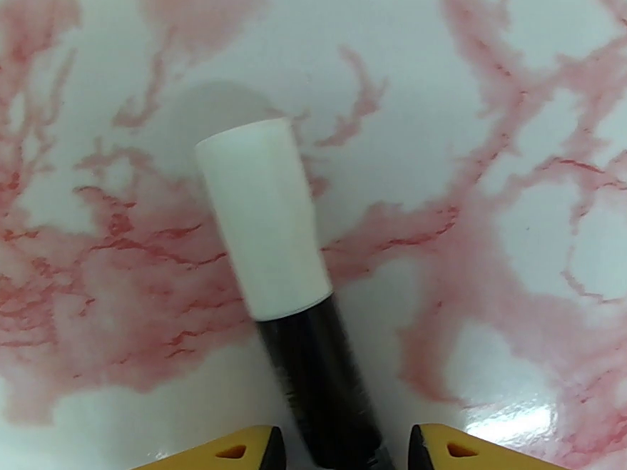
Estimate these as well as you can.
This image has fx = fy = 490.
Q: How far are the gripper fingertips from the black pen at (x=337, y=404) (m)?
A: 0.019
